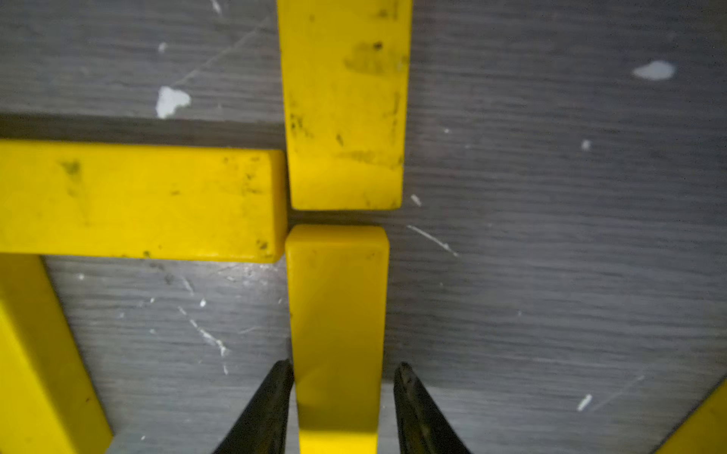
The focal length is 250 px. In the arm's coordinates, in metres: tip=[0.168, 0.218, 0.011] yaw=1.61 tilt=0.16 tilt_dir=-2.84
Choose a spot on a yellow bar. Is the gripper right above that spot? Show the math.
Yellow bar: pixel (331, 429)
Where the gripper would land: (354, 373)
Gap right in the image ≈ -0.006 m
Gap up in the image ≈ -0.008 m
Image right, in the arm's axes = (cos(yaw), sin(yaw)) = (cos(1.61), sin(1.61)) = (-0.039, 0.999)
Image up, in the arm's axes = (-sin(yaw), cos(yaw)) = (-0.999, -0.039)
Move = gap right × image right + gap up × image up = -0.006 × (-0.039, 0.999) + (-0.008) × (-0.999, -0.039) = (0.008, -0.006) m
Goal = tip + move = (0.168, 0.218) + (0.008, -0.006) = (0.176, 0.212) m
Length of the move = √(0.008² + (-0.006)²) = 0.010 m
Lined up (within 0.02 m)? 0.010 < 0.02, so yes
